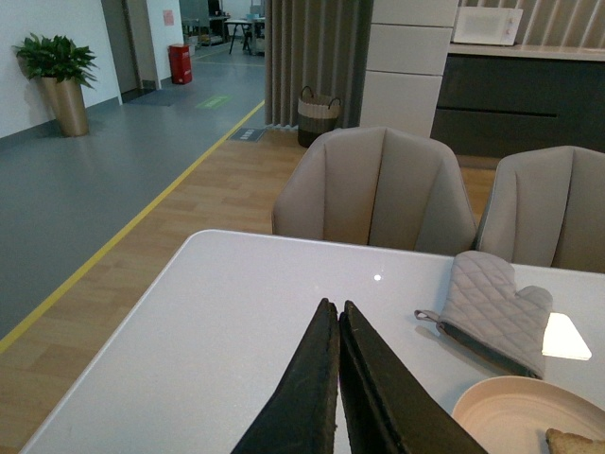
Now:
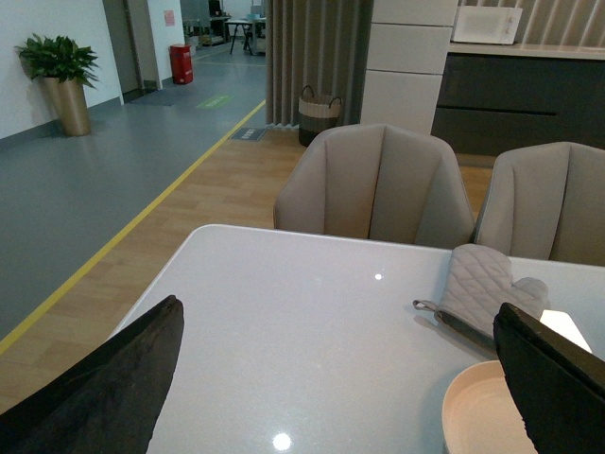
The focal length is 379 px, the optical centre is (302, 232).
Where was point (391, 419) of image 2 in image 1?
hidden
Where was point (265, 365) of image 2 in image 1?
[262, 379]
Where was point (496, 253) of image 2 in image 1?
[499, 261]
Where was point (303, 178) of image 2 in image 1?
[302, 182]
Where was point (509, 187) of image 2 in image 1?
[511, 192]
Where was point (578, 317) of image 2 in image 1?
[583, 327]
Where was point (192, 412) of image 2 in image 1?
[186, 430]
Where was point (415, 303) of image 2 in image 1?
[416, 313]
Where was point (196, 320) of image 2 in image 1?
[191, 330]
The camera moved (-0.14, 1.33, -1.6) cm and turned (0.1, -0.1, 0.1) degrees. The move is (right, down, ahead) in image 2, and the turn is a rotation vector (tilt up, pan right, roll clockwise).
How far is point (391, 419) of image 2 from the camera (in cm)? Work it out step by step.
Match in image 1: hidden, so can't triangulate
Estimated depth ≈ 44.4 cm
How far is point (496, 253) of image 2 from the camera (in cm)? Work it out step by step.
Match in image 1: (499, 261)
Lens distortion: small
Corrected for the turn = (499, 261) rotated by (-0.1, 0.1, -0.1) degrees = (500, 261)
Disparity in y = 261 − 253 = 8 px, too small to triangulate
Estimated depth ≈ 70.8 cm
